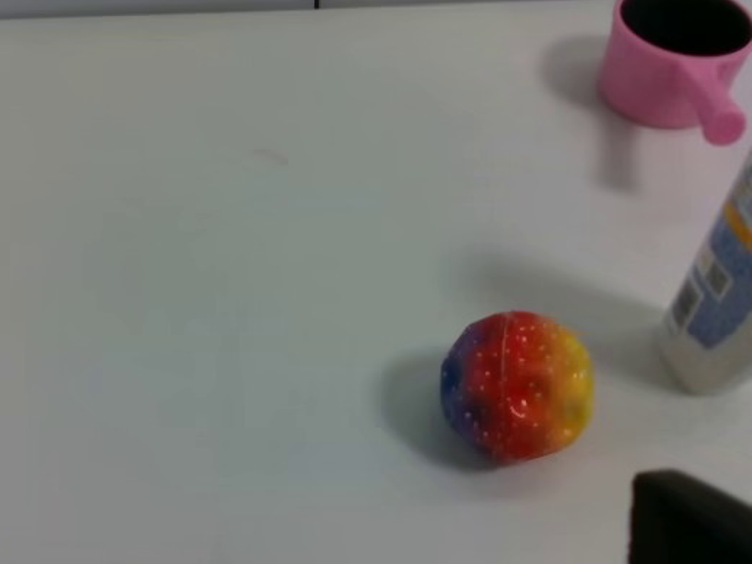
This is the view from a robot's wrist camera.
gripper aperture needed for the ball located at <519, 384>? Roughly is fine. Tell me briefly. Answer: 0.06 m
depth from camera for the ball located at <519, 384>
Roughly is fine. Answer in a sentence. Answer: That's 0.37 m.
